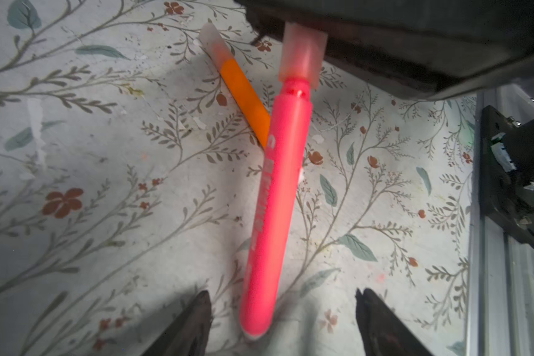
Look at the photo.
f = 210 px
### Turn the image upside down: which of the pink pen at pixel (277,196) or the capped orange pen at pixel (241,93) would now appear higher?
The pink pen.

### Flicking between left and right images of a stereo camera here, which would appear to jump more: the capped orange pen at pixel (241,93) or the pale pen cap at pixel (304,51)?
The pale pen cap.

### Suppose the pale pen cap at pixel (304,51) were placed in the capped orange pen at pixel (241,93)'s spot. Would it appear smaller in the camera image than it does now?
Yes.

